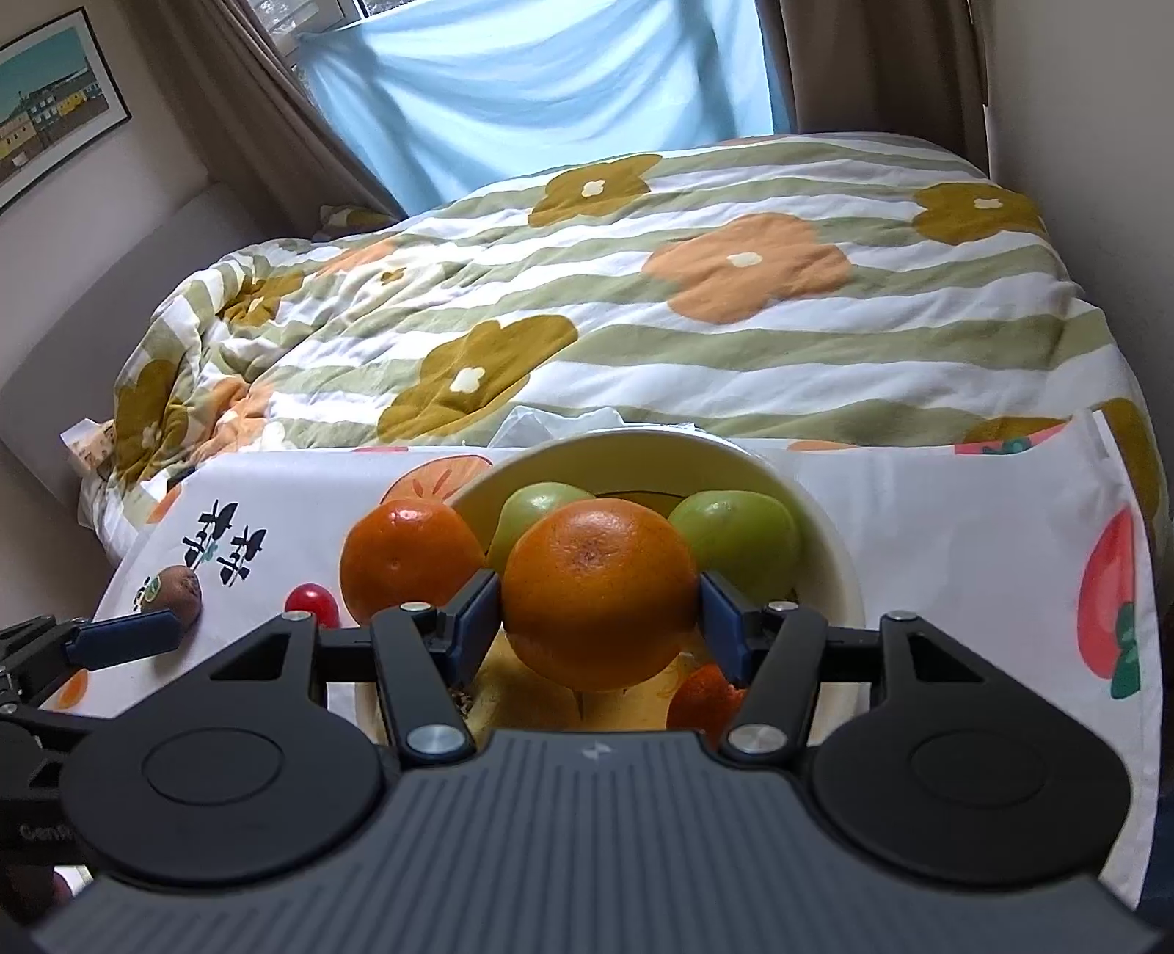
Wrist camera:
Question: A vertical partition drawn in the image halfway between the cherry tomato located at 312,597 and the small orange fruit located at 601,581 splits the picture in two. Which part holds the cherry tomato located at 312,597: left or right?
Answer: Left.

Question: In a horizontally flipped copy of this photo, is the small orange fruit located at 601,581 to the left or right of the kiwi?
Answer: Left.

Question: If a torch held at the camera lights two identical objects, which ends up lit more weakly, the kiwi or the small orange fruit located at 601,581?
Answer: The kiwi.

Question: Under the convention that brightness falls off with distance from the lens in a depth image, which object shows up more brightly, the small orange fruit located at 601,581 or the kiwi?
Answer: The small orange fruit.

Question: Compared with the spot now at the image centre, does the kiwi slip out of the picture later or earlier when the camera turns right?
Answer: Earlier.

